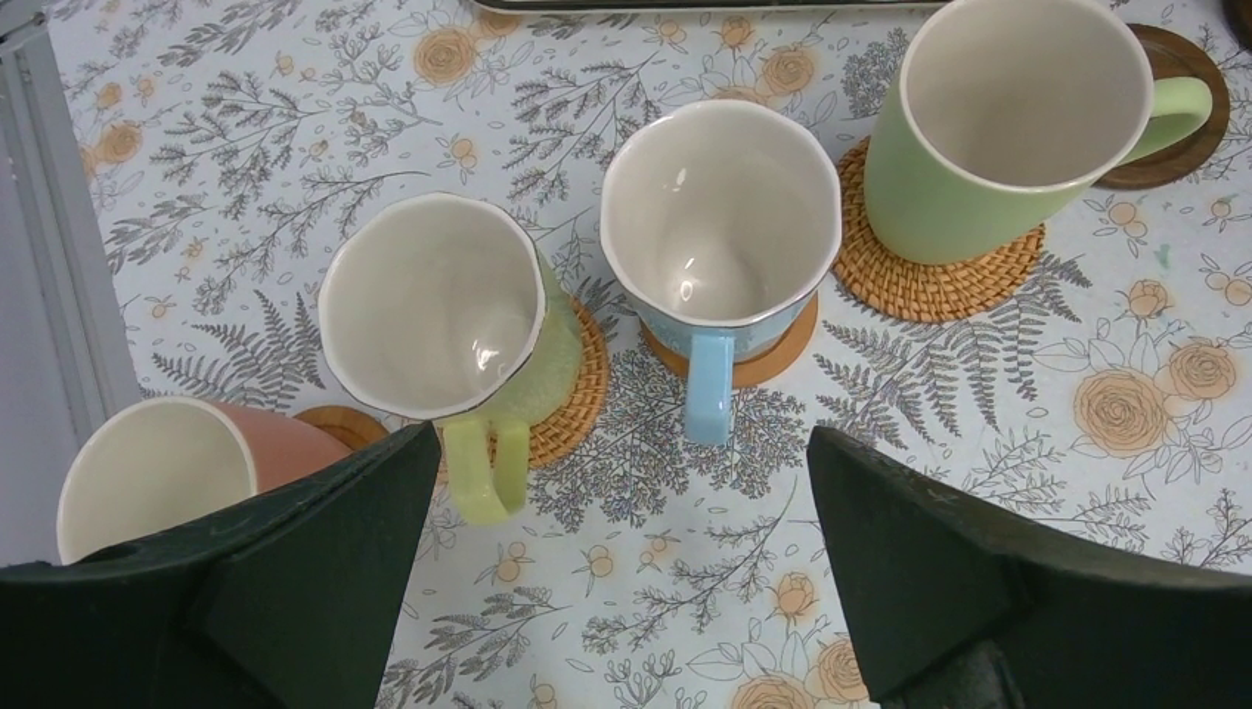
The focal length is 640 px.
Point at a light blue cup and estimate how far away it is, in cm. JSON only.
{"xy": [721, 216], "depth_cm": 29.1}
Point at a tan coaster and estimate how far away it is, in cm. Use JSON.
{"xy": [347, 427], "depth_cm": 33.8}
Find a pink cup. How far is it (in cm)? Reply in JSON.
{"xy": [157, 466], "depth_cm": 26.0}
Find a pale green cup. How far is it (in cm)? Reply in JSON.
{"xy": [437, 303], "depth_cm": 28.7}
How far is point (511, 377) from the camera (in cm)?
21.4
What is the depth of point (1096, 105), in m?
0.226
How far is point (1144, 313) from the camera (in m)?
0.300
